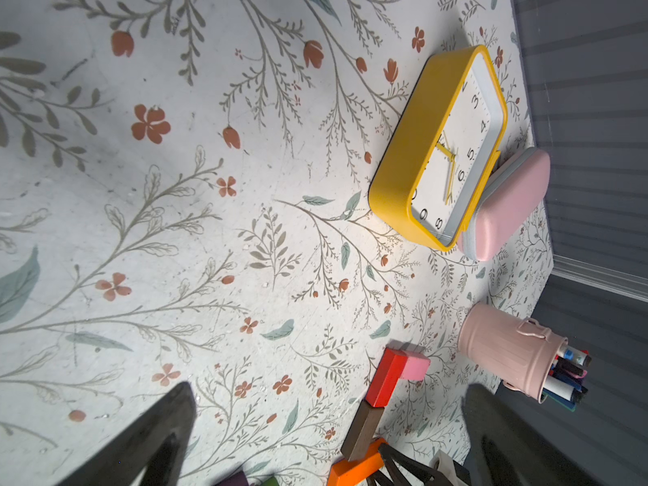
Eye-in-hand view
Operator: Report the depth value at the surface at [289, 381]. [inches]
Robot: 9
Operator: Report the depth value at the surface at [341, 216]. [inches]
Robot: 9
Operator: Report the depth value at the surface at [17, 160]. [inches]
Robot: 4
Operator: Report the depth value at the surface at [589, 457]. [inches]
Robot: 21
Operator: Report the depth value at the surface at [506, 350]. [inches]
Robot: 15
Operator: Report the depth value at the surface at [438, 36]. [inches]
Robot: 9
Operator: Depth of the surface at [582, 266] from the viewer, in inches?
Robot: 26
